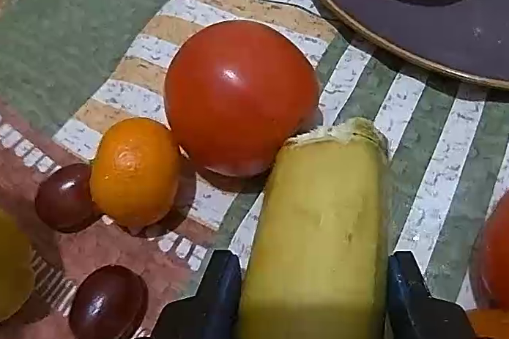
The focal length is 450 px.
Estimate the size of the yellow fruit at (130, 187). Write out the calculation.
Actual size ≈ 3.4 cm
Endpoints: (120, 225), (149, 119)
Size in the image = √((149 − 120)² + (225 − 119)²) = 110 px
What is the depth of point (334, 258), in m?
0.10
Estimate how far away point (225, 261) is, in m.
0.11
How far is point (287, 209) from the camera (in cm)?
11.4
